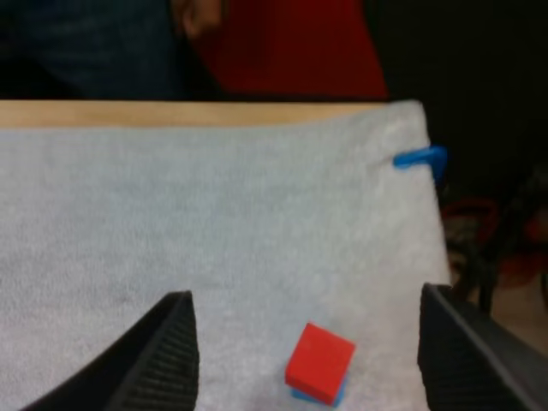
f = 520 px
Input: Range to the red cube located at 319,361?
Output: Close to 0.371 m.
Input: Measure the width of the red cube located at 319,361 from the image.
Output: 0.039 m wide.
